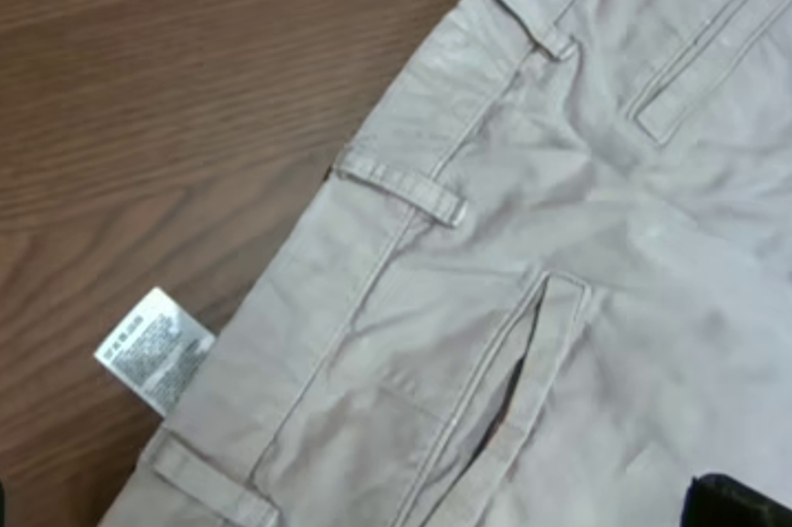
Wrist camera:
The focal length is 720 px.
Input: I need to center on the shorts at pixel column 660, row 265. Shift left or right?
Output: right
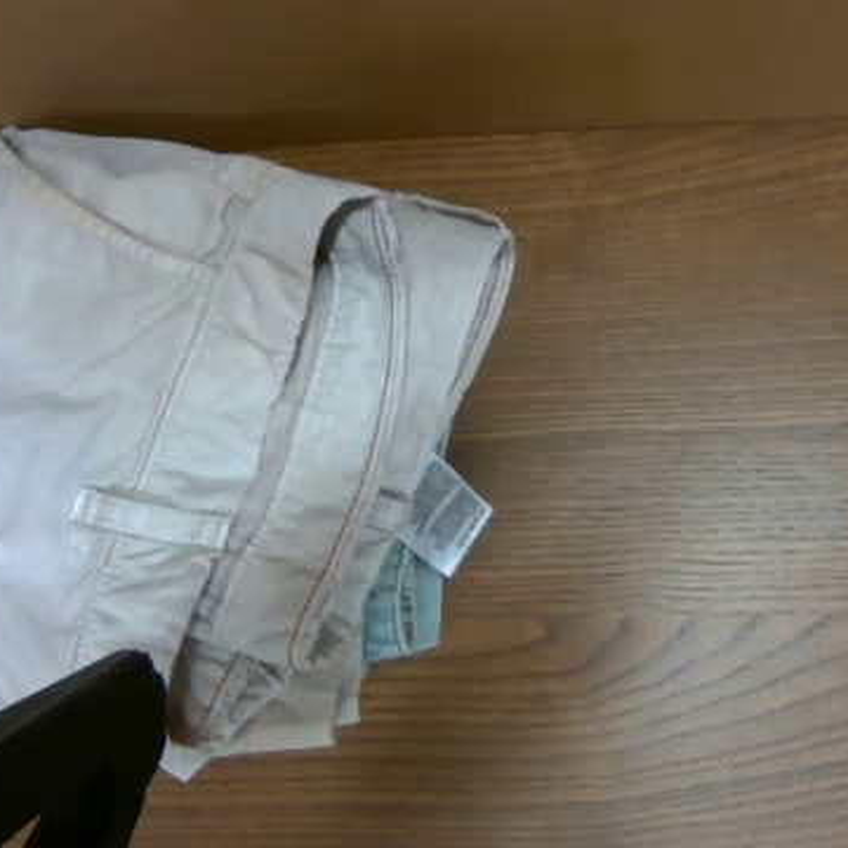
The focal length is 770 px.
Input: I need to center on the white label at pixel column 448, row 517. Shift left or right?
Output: left
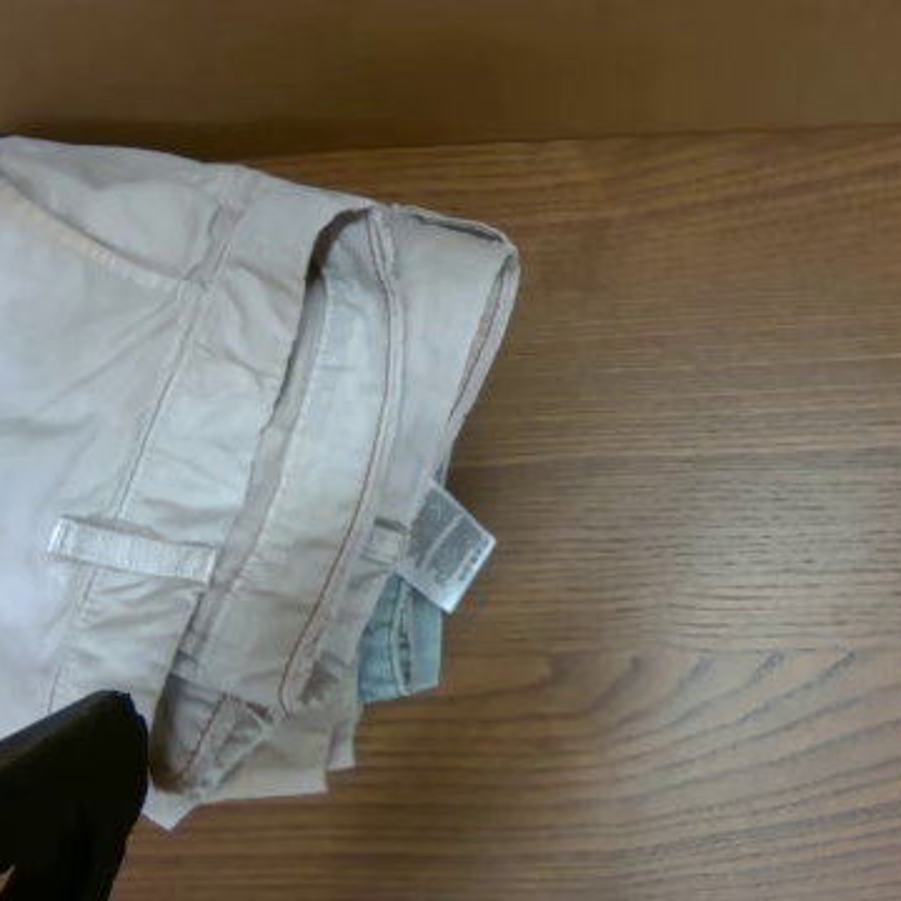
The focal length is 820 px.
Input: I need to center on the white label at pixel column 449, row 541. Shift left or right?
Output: left
